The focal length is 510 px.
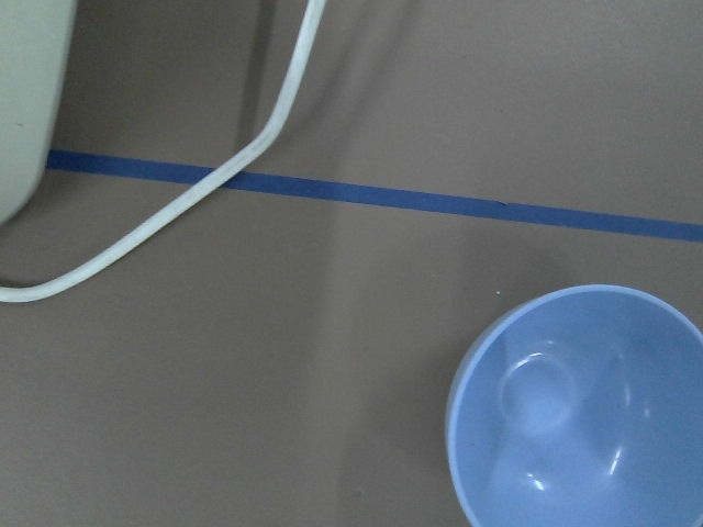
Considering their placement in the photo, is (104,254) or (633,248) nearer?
(104,254)

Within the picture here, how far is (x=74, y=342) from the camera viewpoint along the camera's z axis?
259 mm

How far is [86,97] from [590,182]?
27.4 cm

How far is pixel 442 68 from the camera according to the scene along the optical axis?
27.7cm

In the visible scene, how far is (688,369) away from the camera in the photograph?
24.6 centimetres

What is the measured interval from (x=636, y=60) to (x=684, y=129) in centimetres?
4.8

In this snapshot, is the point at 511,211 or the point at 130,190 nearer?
the point at 130,190

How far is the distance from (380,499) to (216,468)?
8.9 centimetres

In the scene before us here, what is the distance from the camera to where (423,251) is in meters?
0.277

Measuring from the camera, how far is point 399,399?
276 mm

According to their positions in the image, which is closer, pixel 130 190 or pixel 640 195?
pixel 130 190

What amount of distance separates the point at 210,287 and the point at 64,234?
7.7 centimetres

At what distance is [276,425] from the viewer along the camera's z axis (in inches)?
10.61

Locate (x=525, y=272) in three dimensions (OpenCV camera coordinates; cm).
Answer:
(9.7, 0.4, 28.4)

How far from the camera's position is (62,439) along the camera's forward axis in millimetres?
259

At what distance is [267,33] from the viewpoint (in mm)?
267

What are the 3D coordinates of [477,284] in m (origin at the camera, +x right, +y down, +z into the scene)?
(0.069, 0.011, 0.280)

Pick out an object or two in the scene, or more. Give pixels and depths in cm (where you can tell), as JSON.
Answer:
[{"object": "white cord", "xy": [219, 181]}, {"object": "blue bowl", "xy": [582, 406], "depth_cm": 27.1}]
